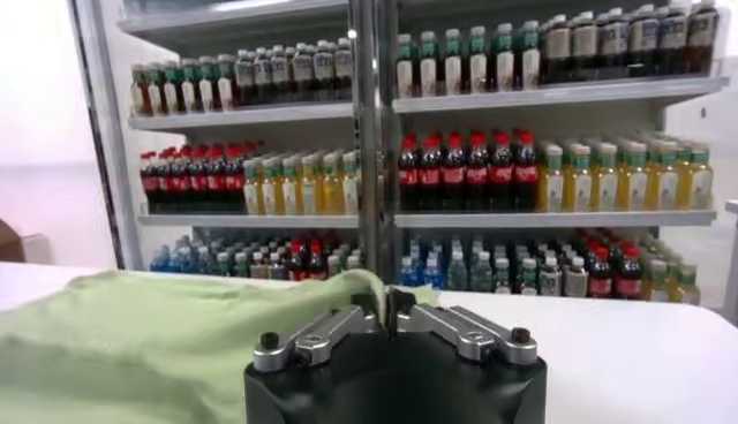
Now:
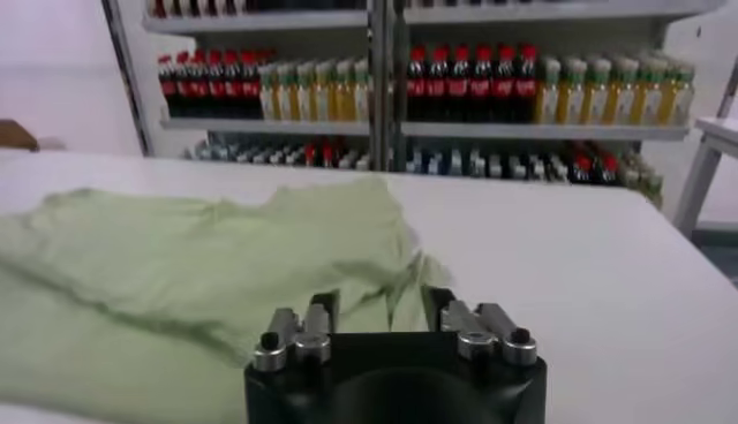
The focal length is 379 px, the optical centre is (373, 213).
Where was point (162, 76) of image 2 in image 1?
[143, 172]
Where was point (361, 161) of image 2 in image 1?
[352, 257]
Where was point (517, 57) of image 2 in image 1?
[514, 142]
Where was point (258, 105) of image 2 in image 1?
[242, 198]
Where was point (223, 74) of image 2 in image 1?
[206, 168]
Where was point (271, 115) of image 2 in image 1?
[255, 209]
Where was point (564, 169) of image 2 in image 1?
[579, 260]
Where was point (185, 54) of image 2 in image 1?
[170, 150]
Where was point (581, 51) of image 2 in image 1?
[580, 135]
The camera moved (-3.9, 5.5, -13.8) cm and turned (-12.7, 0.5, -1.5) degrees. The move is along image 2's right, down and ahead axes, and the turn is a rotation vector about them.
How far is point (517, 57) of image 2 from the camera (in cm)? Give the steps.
Match in image 1: (514, 142)
Lens distortion: small
Without the rotation = (514, 142) rotated by (12.7, -0.5, 1.5) degrees = (523, 54)
Parallax in x = 523 - 517 = 6 px, too small to triangulate
Depth ≈ 122.7 cm
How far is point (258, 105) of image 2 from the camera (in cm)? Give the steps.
Match in image 1: (242, 198)
Lens distortion: small
Without the rotation = (242, 198) rotated by (12.7, -0.5, 1.5) degrees = (235, 108)
Parallax in x = 235 - 258 = -23 px
Pixels from centre = 235 - 373 = -138 px
Depth = (focal length * move right - pixels from centre * move ahead) / parallax = (379 * (-3.9) - (-138) * (-13.8)) / (-23) = (-1478.1 - 1904.4) / (-23) = -3382.5 / (-23) = 147.1 cm
